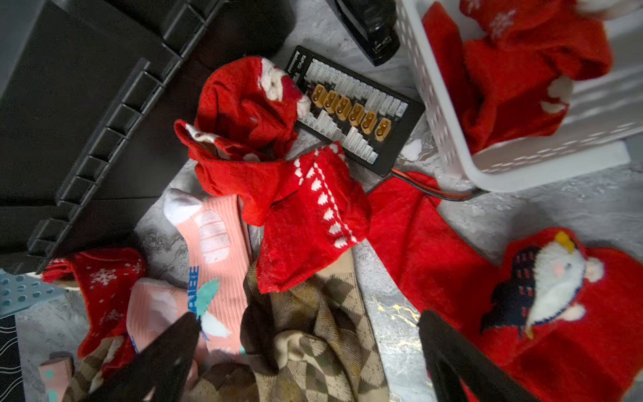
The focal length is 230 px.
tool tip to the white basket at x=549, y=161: 0.142 m
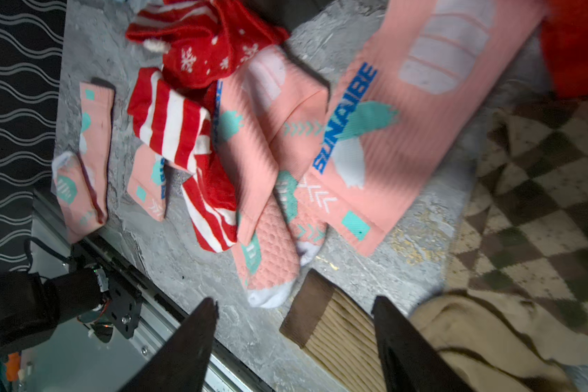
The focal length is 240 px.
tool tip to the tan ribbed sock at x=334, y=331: 0.148 m
